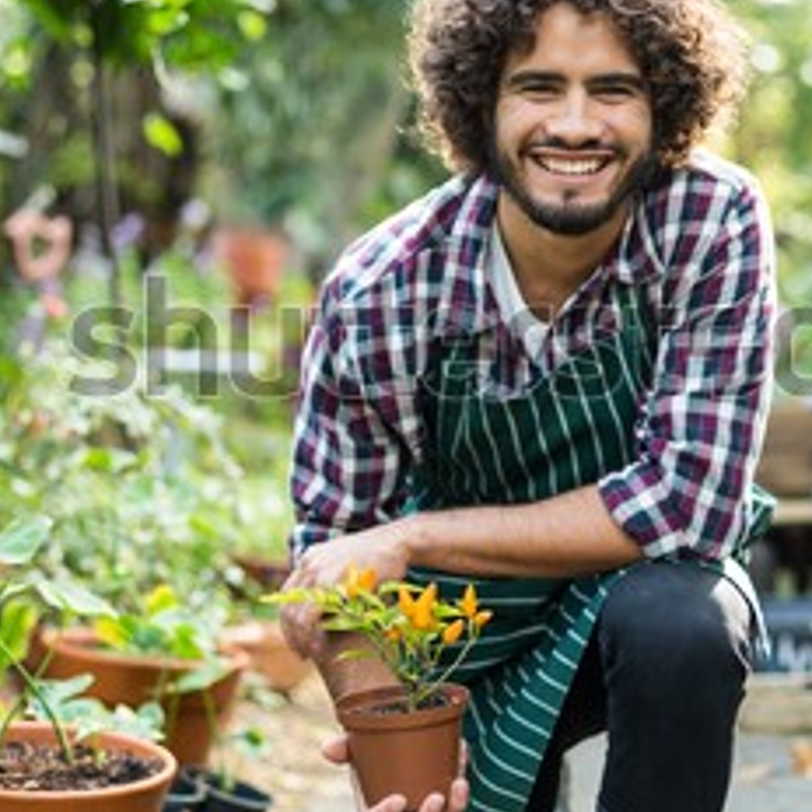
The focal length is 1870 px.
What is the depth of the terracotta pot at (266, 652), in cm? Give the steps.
Opposite edges: (228, 626), (300, 685)
Physical size ≈ 22.7 cm
Size in the image = sqrt((300 - 228)^2 + (685 - 626)^2) = 93 px
Depth = focal length * physical size / size in the image = 1870 * 22.7 / 93 = 456.4 cm
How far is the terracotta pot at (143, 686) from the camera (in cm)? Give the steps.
Opposite edges: (28, 656), (230, 714)
Physical size ≈ 37.0 cm
Size in the image = sqrt((230 - 28)^2 + (714 - 656)^2) = 210 px
Depth = focal length * physical size / size in the image = 1870 * 37.0 / 210 = 329.5 cm
